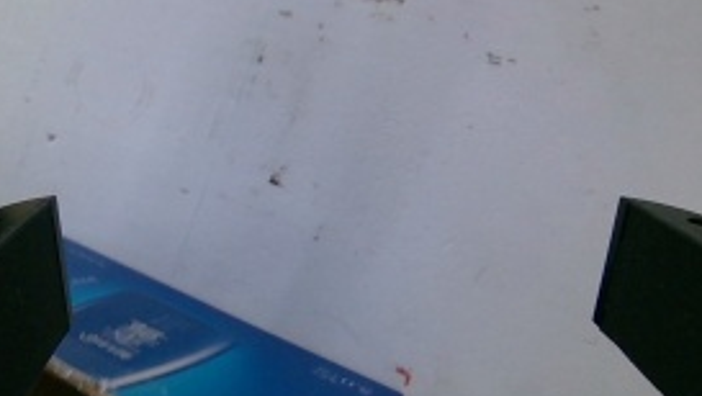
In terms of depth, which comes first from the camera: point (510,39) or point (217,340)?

point (217,340)

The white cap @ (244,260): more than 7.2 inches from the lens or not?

not visible

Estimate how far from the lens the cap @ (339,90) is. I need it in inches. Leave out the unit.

not in this picture

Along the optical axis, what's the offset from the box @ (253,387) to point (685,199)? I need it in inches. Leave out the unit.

3.4

